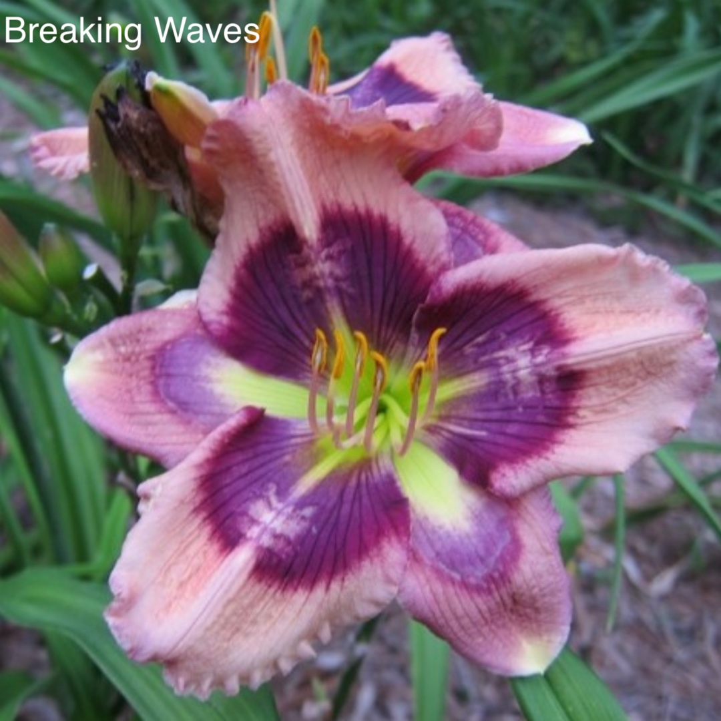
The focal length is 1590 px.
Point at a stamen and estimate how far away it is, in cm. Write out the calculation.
Pixel: (331, 385)
Endpoints: (335, 444), (338, 330)
Size in the image = √((338 - 335)² + (444 - 330)²) = 114 px
Real size ≈ 2.6 cm
Distance = focal length · real size / size in the image = 1590 · 2.6 / 114 = 36.3 cm
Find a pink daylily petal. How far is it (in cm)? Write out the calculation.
Pixel: (254, 555)
Endpoints: (117, 637), (392, 473)
Size in the image = √((392 - 117)² + (637 - 473)²) = 320 px
Real size ≈ 6.9 cm
Distance = focal length · real size / size in the image = 1590 · 6.9 / 320 = 34.3 cm
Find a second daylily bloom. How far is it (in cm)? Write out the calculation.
Pixel: (387, 113)
Endpoints: (33, 143), (577, 122)
Size in the image = √((577 - 33)² + (143 - 122)²) = 544 px
Real size ≈ 13.2 cm
Distance = focal length · real size / size in the image = 1590 · 13.2 / 544 = 38.6 cm
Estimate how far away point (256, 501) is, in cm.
35.8
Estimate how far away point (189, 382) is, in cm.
37.2
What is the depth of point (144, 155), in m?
0.37
